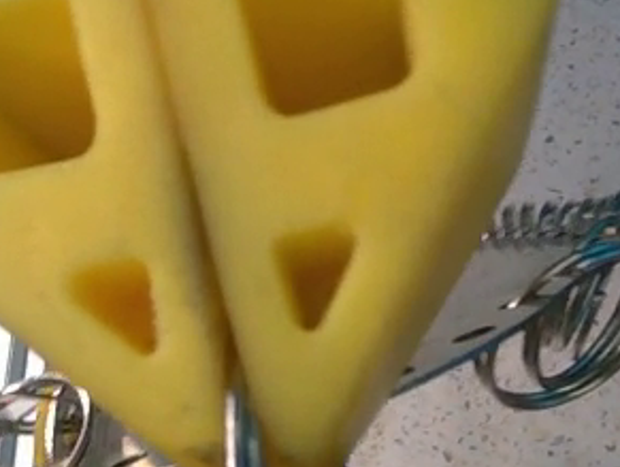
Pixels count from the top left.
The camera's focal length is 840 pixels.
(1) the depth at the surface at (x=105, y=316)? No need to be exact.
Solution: 52 mm.
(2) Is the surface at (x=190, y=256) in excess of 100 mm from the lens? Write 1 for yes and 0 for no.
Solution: 0
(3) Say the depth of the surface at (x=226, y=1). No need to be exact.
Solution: 49 mm.
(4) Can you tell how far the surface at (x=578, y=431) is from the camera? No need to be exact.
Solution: 312 mm.
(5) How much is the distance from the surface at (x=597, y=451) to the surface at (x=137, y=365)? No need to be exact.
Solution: 290 mm.
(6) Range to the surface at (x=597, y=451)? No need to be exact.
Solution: 307 mm.
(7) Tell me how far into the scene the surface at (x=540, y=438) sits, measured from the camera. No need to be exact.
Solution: 314 mm.
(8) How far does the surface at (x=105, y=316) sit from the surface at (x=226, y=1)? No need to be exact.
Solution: 21 mm.
